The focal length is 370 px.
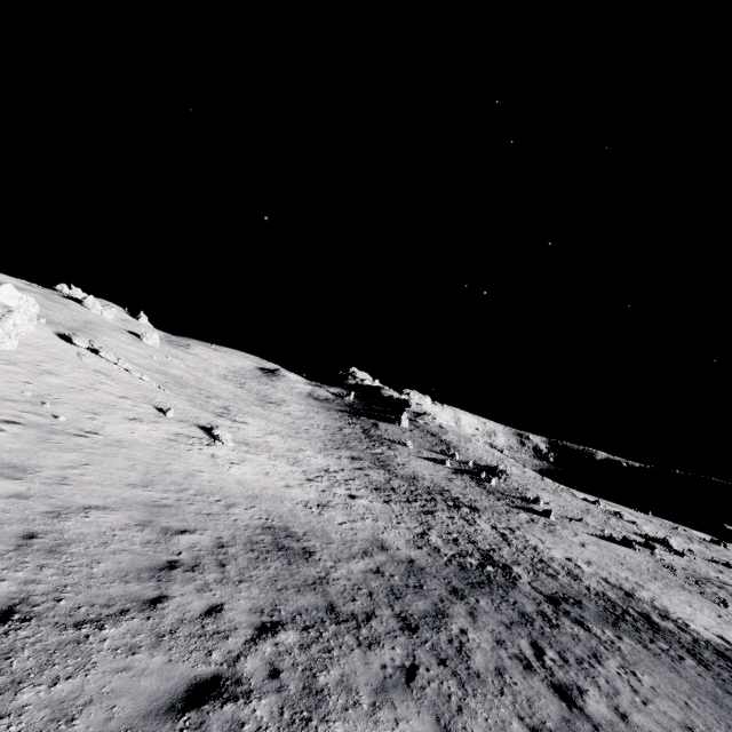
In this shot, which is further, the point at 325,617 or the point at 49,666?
the point at 325,617

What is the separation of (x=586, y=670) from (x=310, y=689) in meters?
8.41

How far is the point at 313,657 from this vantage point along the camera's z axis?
6938 millimetres

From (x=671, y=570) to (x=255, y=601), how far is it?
127 ft

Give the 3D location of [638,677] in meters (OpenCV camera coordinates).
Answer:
(7.79, 8.90, 10.45)

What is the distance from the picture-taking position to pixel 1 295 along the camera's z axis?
1936cm

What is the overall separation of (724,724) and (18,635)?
15.3 meters

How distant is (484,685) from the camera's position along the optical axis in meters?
7.76

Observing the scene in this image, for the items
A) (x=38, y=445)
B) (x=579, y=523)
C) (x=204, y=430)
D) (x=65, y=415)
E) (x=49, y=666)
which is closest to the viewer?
(x=49, y=666)

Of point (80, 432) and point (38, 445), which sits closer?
point (38, 445)

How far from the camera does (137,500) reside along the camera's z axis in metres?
11.8

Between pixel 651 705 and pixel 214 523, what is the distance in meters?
13.0

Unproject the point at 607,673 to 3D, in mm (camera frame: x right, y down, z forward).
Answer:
(6707, 8515, 10148)

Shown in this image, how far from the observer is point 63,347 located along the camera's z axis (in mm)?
22672

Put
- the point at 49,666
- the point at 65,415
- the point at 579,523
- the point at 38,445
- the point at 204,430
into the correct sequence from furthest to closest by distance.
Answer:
the point at 579,523 > the point at 204,430 > the point at 65,415 > the point at 38,445 > the point at 49,666

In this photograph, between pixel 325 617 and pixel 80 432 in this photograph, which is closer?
pixel 325 617

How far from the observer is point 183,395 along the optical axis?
3338cm

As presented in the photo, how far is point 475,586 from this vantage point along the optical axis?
14773 mm

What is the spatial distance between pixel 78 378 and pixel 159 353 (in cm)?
3992

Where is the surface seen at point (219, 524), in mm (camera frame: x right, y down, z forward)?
(-5001, 5390, 12453)

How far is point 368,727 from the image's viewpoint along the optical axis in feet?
18.2

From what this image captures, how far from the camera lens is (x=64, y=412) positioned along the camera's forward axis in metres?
16.2

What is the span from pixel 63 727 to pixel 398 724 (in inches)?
180
